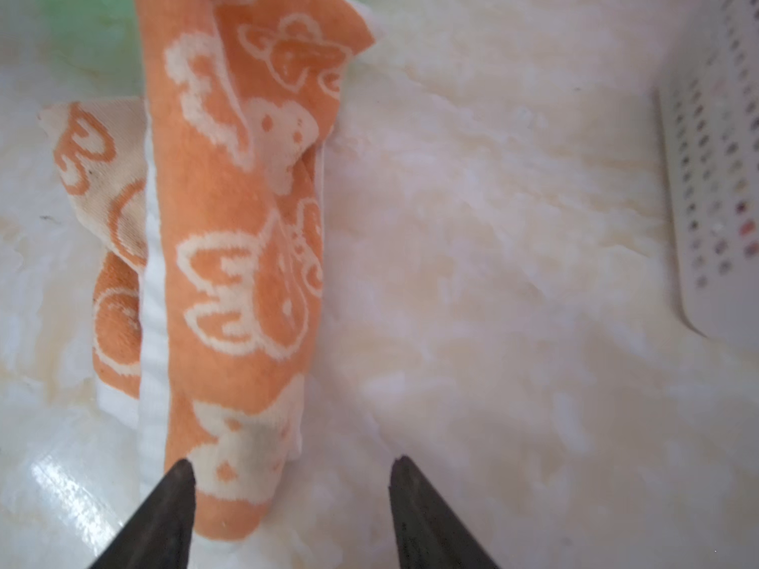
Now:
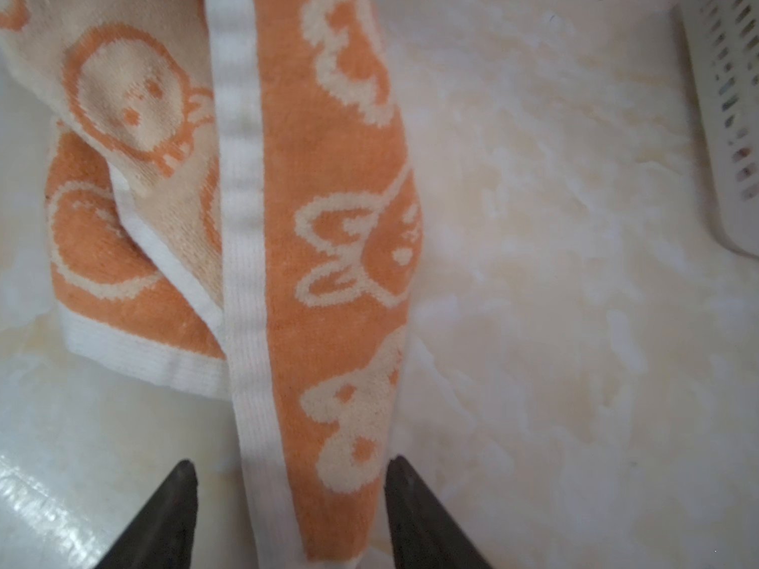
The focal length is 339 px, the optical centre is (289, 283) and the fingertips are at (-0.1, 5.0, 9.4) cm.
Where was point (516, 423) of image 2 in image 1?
[450, 491]
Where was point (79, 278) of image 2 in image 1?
[108, 359]
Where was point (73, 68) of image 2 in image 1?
[115, 212]
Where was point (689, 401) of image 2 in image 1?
[633, 484]
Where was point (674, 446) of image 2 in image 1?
[612, 528]
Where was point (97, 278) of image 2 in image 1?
[118, 360]
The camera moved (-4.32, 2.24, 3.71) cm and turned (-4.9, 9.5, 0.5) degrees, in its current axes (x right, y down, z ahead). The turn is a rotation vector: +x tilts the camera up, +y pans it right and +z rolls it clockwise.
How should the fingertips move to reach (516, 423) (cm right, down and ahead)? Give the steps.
Same point in image 1: (450, 491)
Lens distortion: small
Corrected for the turn = (450, 491) rotated by (4.9, -9.5, -0.5) degrees = (382, 441)
Disparity in x = 382 − 516 = -134 px
Pixels from centre = 382 − 289 = 93 px
Depth = (focal length × move right − pixels from centre × move ahead) / disparity = (339 × (-4.32) − 93 × 3.71) / (-134) = (-1464.48 − 345.03) / (-134) = -1809.51 / (-134) = 13.5 cm
Right of the camera ≈ 9.1 cm
Down from the camera ≈ 5.2 cm
From the fingertips = (right, down, depth) − fingertips = (9.1, 5.2, 13.5) − (-0.1, 5.0, 9.4) = (9.2, 0.2, 4.1) cm
Would closing now pinch that exact spot? no
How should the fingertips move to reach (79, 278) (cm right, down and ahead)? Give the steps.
Same point in image 1: (108, 359)
Lens distortion: small, but non-square pixels can throw off triangulation
Estimated depth ≈ 10.7 cm
Right of the camera = (x − centre x) × depth / focal length = (79 − 289) × 10.7 / 339 = -6.6 cm
Down from the camera = (y − centre y) × depth / focal length = (278 − 283) × 10.7 / 339 = -0.2 cm
From the fingertips = (right, down, depth) − fingertips = (-6.6, -0.2, 10.7) − (-0.1, 5.0, 9.4) = (-6.5, -5.2, 1.3) cm
Would closing now pinch that exact spot? no
